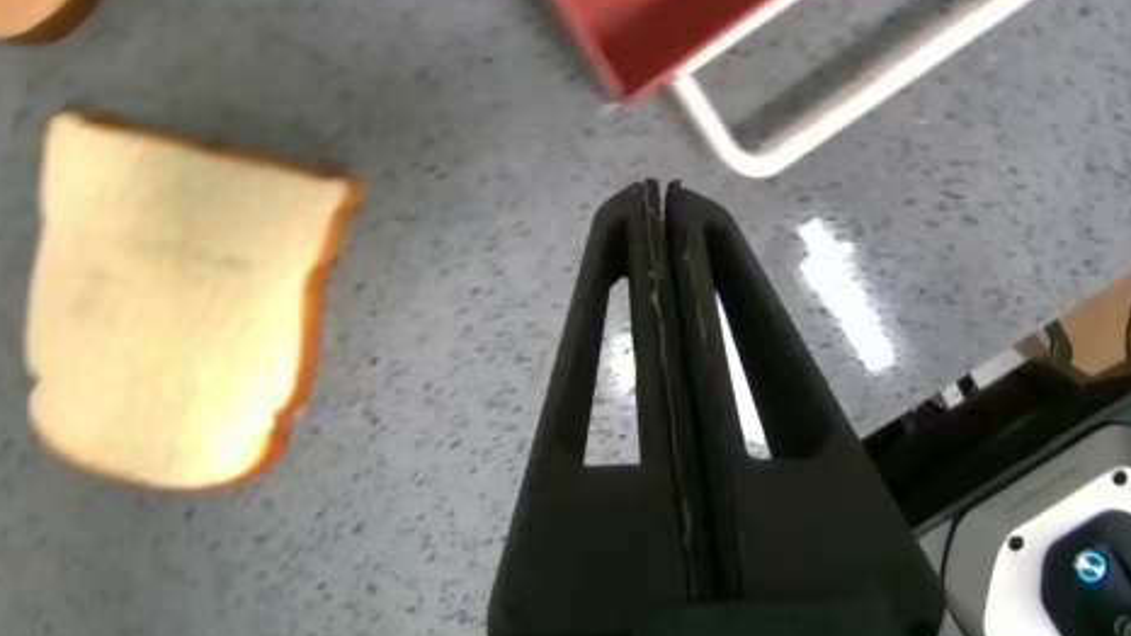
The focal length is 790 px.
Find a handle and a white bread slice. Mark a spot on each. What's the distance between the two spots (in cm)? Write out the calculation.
Handle: at (918, 54), depth ≈ 28.3 cm
White bread slice: at (190, 229), depth ≈ 28.4 cm
Difference in the image plane ≈ 27.2 cm
Depth difference = 28.4 - 28.3 = 0.1 cm
Total distance = sqrt(difference in the image plane^2 + depth difference^2) = sqrt(27.2^2 + 0.1^2) = 27.2 cm
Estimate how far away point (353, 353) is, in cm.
31.5
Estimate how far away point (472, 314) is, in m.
0.316
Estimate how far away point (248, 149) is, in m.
0.302
